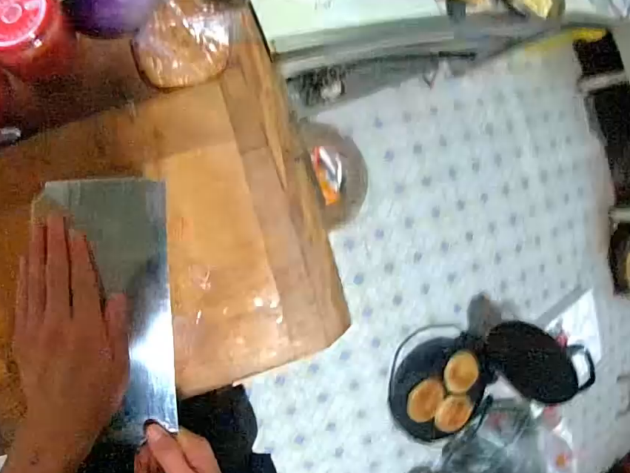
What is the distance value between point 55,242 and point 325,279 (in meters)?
0.300

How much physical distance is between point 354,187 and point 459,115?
51.6 cm

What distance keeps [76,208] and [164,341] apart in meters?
0.126

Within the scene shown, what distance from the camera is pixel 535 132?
1415 millimetres

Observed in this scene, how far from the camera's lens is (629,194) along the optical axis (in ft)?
5.044

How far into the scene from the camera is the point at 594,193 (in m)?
1.502

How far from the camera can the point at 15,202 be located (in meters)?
0.395

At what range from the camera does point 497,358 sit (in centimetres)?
133.4

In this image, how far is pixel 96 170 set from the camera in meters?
0.422

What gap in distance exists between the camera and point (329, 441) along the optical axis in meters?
1.235

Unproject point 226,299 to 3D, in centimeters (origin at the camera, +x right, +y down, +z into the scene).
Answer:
(-9.1, 6.4, 45.6)

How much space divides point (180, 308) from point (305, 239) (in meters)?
0.156

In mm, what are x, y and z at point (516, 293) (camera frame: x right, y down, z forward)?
(667, 166, 1390)

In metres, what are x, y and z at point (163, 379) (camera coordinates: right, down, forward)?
(-0.121, 0.114, 0.338)

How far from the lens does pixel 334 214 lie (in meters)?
1.066

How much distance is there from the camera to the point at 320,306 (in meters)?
0.513
